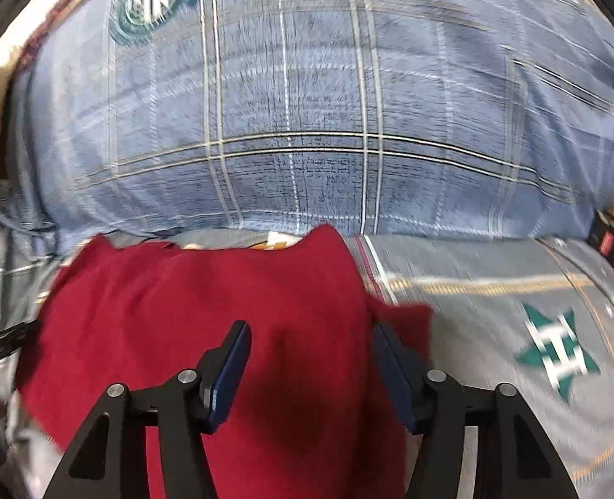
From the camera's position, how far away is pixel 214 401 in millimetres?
65

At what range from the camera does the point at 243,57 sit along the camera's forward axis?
0.20m

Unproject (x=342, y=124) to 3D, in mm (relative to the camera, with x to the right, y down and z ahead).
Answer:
(33, -118, 222)

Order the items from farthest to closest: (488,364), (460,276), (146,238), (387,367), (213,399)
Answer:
(146,238)
(460,276)
(488,364)
(387,367)
(213,399)

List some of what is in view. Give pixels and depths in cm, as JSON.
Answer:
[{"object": "red garment", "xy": [220, 306], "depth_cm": 15.6}, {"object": "grey sheet", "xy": [515, 315], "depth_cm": 16.0}]

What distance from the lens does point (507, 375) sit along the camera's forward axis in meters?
0.12

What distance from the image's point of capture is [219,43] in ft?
0.64

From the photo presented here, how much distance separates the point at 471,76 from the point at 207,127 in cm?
27.6

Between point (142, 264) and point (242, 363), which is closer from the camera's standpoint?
point (242, 363)

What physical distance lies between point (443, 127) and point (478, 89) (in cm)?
6.2

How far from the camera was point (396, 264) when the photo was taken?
228 mm

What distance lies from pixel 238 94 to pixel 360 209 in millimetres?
175

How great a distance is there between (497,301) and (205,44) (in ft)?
1.24

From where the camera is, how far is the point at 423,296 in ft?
0.64

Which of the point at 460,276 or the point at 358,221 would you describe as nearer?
the point at 460,276

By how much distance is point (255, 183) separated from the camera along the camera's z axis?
262mm

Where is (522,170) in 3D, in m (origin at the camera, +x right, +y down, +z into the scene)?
(0.237, -0.088, 0.201)

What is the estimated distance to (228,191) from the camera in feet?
0.89
